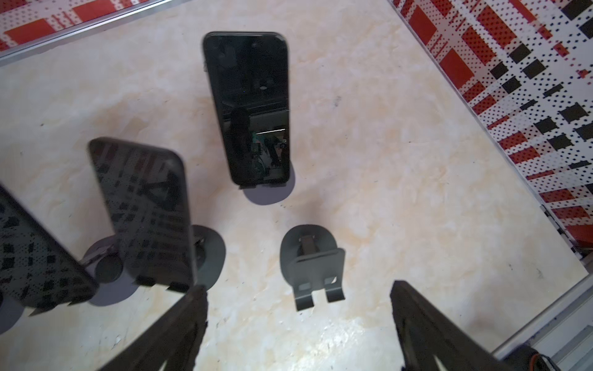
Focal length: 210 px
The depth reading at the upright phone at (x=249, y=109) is 202 mm.
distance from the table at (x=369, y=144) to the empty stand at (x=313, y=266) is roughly 212 mm
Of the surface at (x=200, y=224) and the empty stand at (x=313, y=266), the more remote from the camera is the surface at (x=200, y=224).
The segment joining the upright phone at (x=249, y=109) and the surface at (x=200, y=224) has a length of 183 mm.
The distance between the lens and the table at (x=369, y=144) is 338 mm.
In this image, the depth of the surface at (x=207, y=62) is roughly 175 mm.
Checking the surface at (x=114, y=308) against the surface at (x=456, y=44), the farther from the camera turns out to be the surface at (x=456, y=44).
